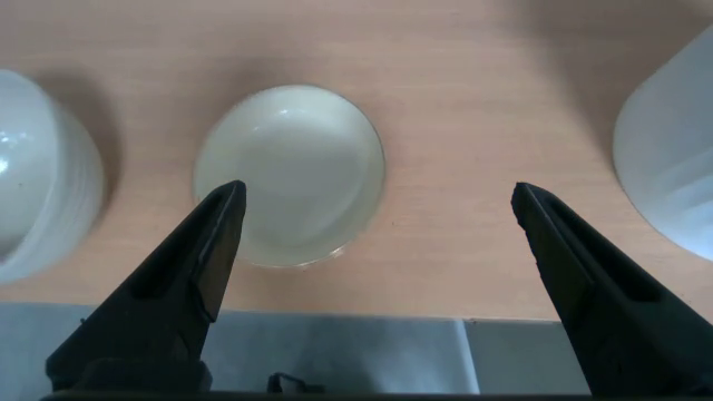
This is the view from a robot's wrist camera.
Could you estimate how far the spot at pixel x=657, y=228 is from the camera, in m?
0.257
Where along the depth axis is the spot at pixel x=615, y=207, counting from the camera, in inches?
10.5
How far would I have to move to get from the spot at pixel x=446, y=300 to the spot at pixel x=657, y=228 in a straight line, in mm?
159
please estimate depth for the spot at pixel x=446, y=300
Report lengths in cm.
25.9
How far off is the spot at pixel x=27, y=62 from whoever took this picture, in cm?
36.2
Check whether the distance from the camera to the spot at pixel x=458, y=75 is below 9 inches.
no
